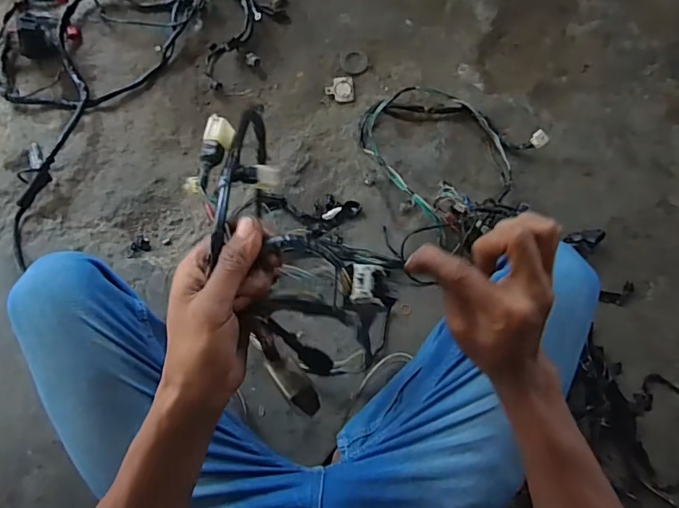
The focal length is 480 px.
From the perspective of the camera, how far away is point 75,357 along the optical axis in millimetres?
468

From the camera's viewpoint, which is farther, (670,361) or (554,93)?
(554,93)

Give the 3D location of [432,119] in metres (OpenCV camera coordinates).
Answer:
(0.176, -0.258, 0.942)

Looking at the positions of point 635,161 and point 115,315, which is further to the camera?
point 635,161

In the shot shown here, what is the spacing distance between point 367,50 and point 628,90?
1.674 feet

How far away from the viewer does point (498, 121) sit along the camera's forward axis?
951mm

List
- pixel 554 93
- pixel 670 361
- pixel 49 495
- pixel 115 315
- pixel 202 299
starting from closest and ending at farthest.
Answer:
pixel 202 299
pixel 115 315
pixel 49 495
pixel 670 361
pixel 554 93

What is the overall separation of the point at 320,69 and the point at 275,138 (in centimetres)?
16.6

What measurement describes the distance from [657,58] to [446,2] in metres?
0.426

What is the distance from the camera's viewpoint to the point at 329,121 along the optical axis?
0.930 meters

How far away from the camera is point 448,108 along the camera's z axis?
938 mm

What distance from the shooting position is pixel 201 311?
1.017 feet

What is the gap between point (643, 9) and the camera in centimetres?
101.5

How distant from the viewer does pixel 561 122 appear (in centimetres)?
94.3

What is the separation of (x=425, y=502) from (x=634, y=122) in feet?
2.702

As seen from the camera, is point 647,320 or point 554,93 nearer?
point 647,320

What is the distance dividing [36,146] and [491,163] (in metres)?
0.854

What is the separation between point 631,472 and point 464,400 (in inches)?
18.67

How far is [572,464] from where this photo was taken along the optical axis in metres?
0.402

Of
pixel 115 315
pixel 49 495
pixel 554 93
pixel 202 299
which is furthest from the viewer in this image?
pixel 554 93

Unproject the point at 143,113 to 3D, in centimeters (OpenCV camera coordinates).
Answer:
(-37.8, -27.0, 92.3)

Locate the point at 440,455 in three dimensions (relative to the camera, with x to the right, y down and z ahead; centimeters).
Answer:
(11.0, 21.9, 52.0)

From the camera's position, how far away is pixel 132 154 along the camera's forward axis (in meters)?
0.903
